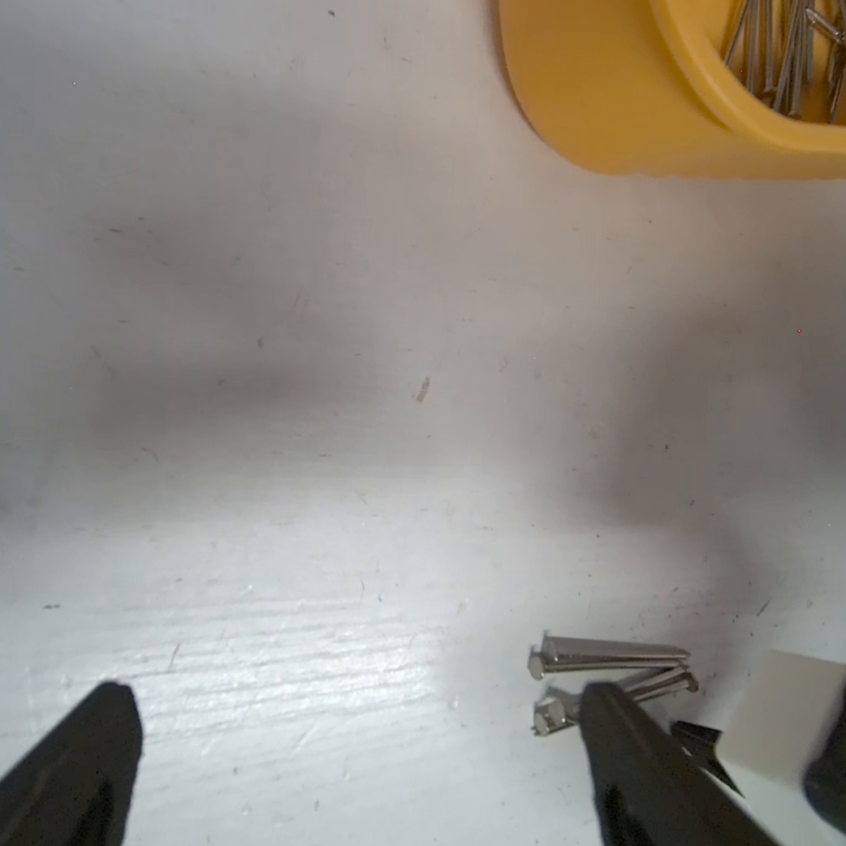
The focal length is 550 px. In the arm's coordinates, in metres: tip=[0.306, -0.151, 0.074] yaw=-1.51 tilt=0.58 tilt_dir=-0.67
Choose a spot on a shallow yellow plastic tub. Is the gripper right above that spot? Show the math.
Shallow yellow plastic tub: at (624, 91)
Going straight down, the gripper lands at: (276, 579)
Gap right in the picture ≈ 0.076 m
Gap up in the picture ≈ 0.119 m
Picture right, in the arm's axes = (cos(yaw), sin(yaw)) = (cos(-1.51), sin(-1.51)) = (0.061, -0.998)
Picture up, in the arm's axes = (-sin(yaw), cos(yaw)) = (0.998, 0.061)
Move = gap right * picture right + gap up * picture up = 0.076 * (0.061, -0.998) + 0.119 * (0.998, 0.061) = (0.123, -0.069) m
Target = tip + move = (0.306, -0.151) + (0.123, -0.069) = (0.429, -0.220) m
Length of the move = sqrt(0.123^2 + (-0.069)^2) = 0.141 m
Lined up (within 0.02 m)? 0.141 >= 0.02, so no
